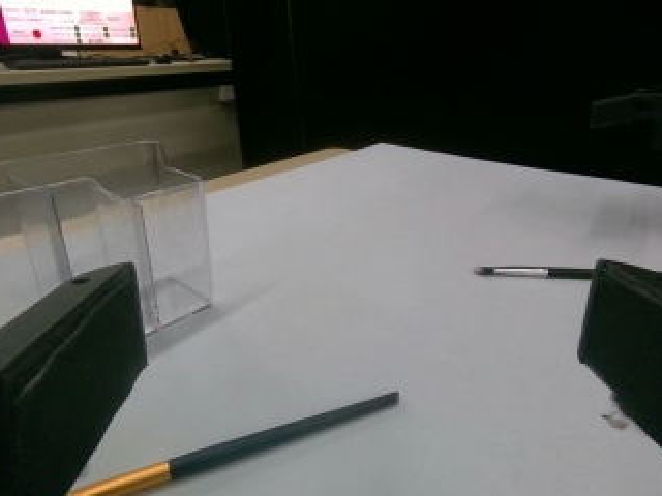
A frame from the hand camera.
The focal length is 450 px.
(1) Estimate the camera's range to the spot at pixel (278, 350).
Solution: Its depth is about 0.256 m.
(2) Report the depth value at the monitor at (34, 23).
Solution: Looks like 1.506 m.
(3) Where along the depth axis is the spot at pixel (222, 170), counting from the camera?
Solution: Approximately 2.031 m.
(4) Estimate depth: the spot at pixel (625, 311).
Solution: The depth is 0.076 m.
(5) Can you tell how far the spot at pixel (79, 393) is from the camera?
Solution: Estimated at 0.067 m.
